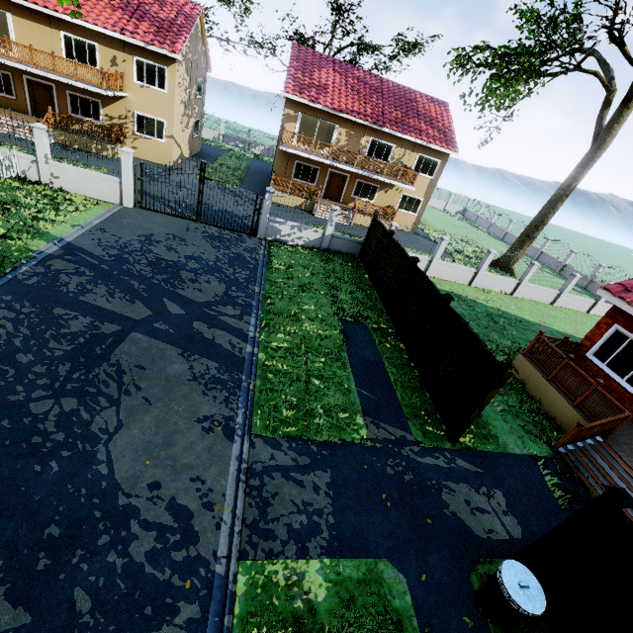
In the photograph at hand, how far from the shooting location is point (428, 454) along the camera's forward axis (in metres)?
7.56

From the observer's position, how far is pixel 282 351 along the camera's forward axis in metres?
9.27

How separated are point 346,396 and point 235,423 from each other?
2994 millimetres

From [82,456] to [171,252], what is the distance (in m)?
8.69

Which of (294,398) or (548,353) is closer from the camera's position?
(294,398)

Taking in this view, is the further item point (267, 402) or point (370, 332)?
point (370, 332)

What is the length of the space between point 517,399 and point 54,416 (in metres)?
12.4

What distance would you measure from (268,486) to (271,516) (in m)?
0.54

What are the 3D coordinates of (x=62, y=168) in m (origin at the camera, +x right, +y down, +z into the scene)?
(-11.21, -6.53, 13.98)

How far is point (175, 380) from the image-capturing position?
743 centimetres

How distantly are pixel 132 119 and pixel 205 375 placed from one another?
22.5m

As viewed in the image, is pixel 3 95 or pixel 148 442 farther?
pixel 3 95

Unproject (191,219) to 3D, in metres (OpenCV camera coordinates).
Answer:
(-6.25, -4.87, 15.82)

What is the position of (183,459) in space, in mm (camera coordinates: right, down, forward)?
(-2509, 2695, 5969)

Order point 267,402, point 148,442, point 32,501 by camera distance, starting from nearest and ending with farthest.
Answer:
point 32,501, point 148,442, point 267,402

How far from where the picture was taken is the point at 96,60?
19.8 metres

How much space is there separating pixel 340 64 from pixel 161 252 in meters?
22.4

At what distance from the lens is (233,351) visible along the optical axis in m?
8.82

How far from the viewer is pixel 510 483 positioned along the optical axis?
7430 millimetres

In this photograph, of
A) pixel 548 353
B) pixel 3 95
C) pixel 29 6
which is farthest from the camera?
pixel 3 95

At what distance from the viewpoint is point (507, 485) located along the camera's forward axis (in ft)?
24.1

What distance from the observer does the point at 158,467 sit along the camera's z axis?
5727mm

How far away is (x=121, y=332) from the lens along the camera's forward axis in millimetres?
8172
